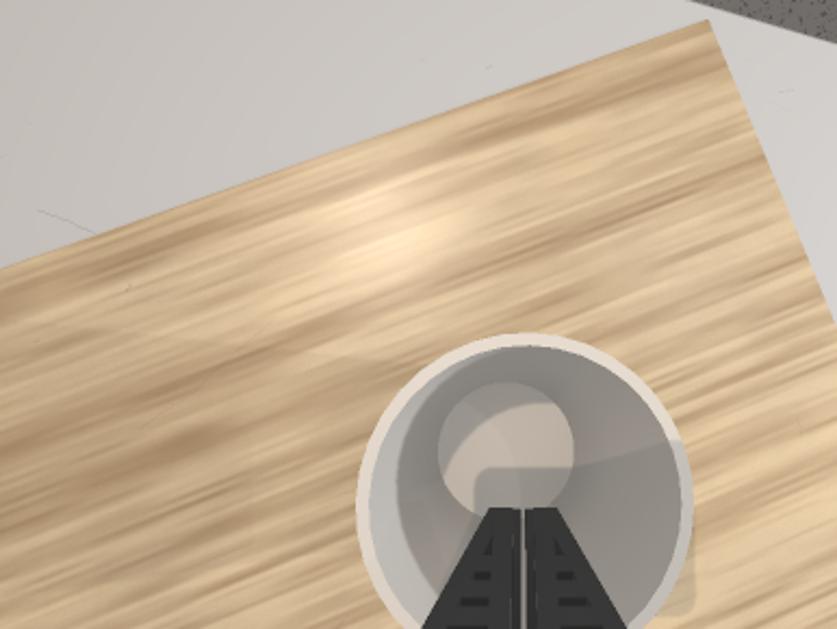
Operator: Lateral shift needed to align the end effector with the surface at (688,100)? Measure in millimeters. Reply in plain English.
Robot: I need to move sideways to line up with the surface at (688,100), and the move is 65 millimeters to the right.
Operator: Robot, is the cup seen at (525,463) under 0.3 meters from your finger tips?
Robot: yes
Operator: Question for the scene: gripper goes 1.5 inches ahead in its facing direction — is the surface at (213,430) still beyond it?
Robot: yes
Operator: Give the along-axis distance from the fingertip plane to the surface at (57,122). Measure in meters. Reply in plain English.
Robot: The forward offset of the surface at (57,122) from the gripper's fingertips along the gripper's pointing direction is 0.145 meters.
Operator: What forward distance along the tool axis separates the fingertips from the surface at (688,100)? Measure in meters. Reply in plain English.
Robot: Ignoring sideways offset, the surface at (688,100) is ahead of the fingertips along the gripper's axis by 0.168 meters.
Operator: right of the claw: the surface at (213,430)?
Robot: no
